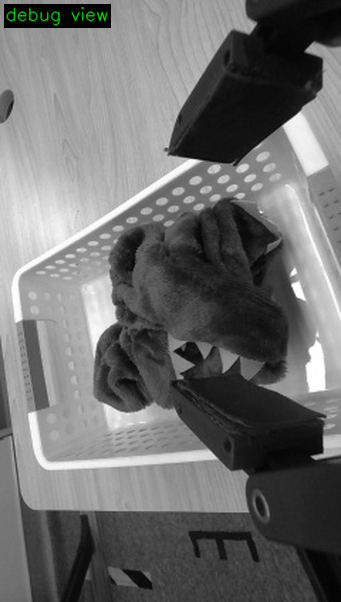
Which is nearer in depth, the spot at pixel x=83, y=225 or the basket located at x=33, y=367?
basket located at x=33, y=367
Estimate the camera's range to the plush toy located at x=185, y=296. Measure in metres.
0.163
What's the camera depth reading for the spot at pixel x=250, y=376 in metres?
0.165
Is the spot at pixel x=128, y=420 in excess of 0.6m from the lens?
No.
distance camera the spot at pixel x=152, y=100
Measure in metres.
0.303
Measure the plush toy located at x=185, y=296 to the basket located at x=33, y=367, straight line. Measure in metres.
0.175
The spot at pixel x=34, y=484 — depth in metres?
0.367
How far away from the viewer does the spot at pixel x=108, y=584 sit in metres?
1.059
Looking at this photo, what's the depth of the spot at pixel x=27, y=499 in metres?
0.373
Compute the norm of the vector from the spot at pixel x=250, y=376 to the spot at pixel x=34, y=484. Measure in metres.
0.339
